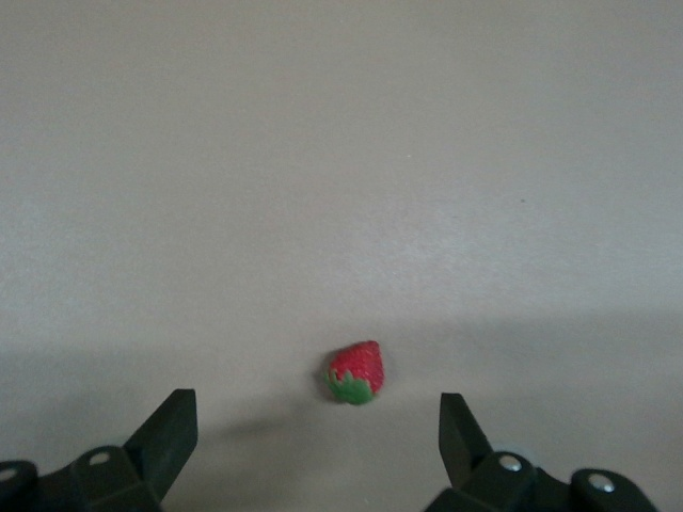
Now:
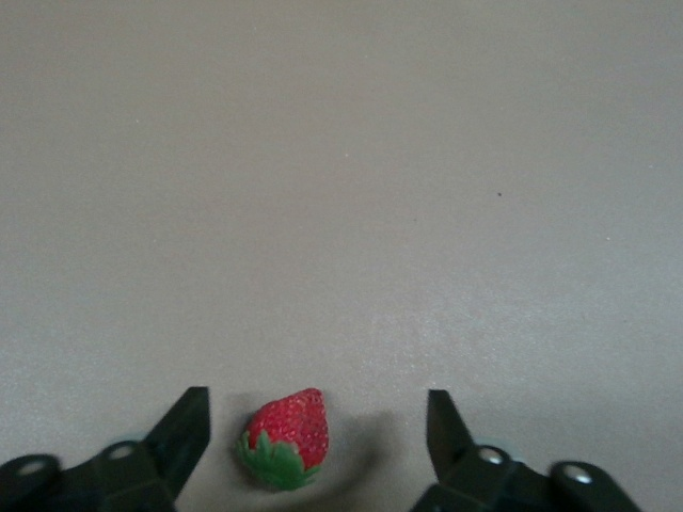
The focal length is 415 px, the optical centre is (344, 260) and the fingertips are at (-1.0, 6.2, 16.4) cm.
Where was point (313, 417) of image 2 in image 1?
[376, 362]
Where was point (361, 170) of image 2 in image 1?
[418, 170]
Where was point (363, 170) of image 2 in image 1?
[420, 170]
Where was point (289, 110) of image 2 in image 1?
[366, 109]
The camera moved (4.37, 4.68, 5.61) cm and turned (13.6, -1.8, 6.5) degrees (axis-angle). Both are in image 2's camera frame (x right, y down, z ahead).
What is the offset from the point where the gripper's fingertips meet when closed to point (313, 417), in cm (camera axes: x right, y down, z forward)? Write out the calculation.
Same point in image 1: (376, 362)
Lens distortion: small
Corrected for the turn = (376, 362) rotated by (-13.6, 1.8, -6.5) degrees = (411, 470)
Parallax in x = 411 - 313 = 98 px
Pixels from centre = 411 - 344 = 67 px
Depth = (focal length × move right - pixels from centre × move ahead) / parallax = (415 × 4.37 - 67 × 5.61) / 98 = (1813.55 - 375.87) / 98 = 1437.68 / 98 = 14.7 cm
Right of the camera = (x - centre x) × depth / focal length = (313 - 344) × 14.7 / 415 = -1.1 cm
Down from the camera = (y - centre y) × depth / focal length = (417 - 260) × 14.7 / 415 = 5.6 cm
From the fingertips = (right, down, depth) - fingertips = (-1.1, 5.6, 14.7) - (-1.0, 6.2, 16.4) = (-0.1, -0.6, -1.7) cm
Between the fingers? yes
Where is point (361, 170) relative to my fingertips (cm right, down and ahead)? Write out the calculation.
Same point in image 1: (418, 170)
Lens distortion: small
Corrected for the turn = (418, 170) rotated by (-13.6, 1.8, -6.5) degrees = (425, 261)
Parallax in y = 261 - 170 = 91 px
Pixels from centre = 261 - 260 = 1 px
Depth = (focal length × move down - pixels from centre × move ahead) / parallax = (415 × 4.68 - 1 × 5.61) / 91 = (1942.2 - 5.61) / 91 = 1936.59 / 91 = 21.3 cm
Right of the camera = (x - centre x) × depth / focal length = (361 - 344) × 21.3 / 415 = 0.9 cm
Down from the camera = (y - centre y) × depth / focal length = (170 - 260) × 21.3 / 415 = -4.6 cm
From the fingertips = (right, down, depth) - fingertips = (0.9, -4.6, 21.3) - (-1.0, 6.2, 16.4) = (1.9, -10.8, 4.9) cm
Between the fingers? no
